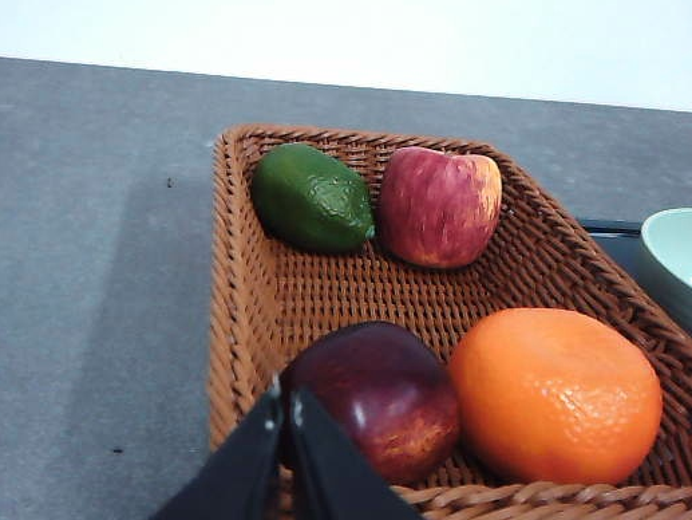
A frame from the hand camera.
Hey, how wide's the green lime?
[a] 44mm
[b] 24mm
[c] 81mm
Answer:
c
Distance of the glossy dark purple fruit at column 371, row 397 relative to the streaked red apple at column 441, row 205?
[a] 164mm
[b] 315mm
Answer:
a
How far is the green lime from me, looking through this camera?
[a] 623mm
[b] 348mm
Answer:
b
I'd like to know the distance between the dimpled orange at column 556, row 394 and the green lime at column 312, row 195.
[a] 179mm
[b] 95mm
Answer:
a
